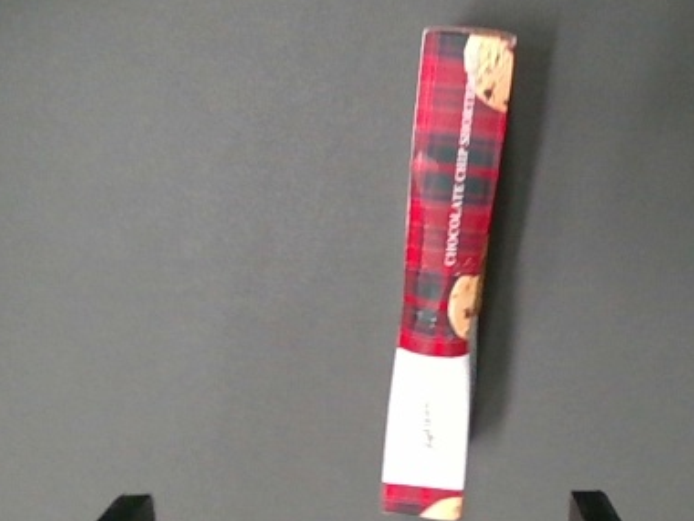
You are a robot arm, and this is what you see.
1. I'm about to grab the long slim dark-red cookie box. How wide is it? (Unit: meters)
0.037
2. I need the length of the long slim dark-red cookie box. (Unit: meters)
0.232
